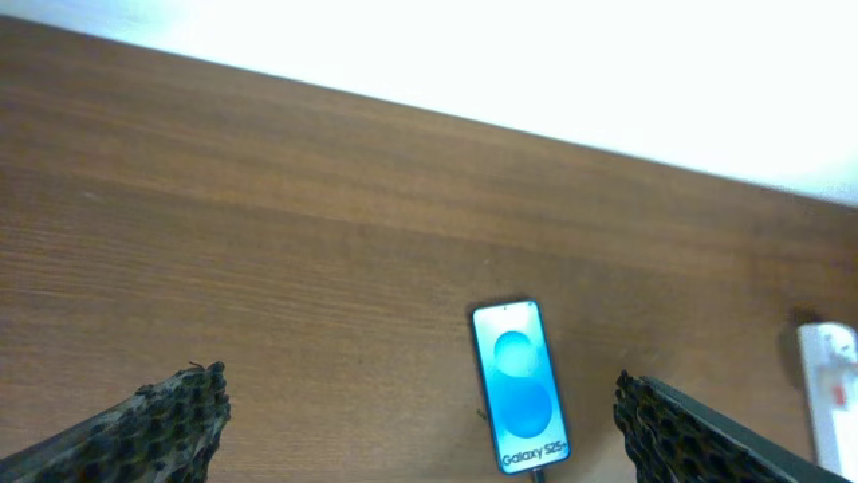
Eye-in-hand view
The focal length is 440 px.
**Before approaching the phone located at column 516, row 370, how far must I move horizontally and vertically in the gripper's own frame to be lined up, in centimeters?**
8.7 to the right; 23.5 down

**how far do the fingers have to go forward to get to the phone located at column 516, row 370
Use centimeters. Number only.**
26.4

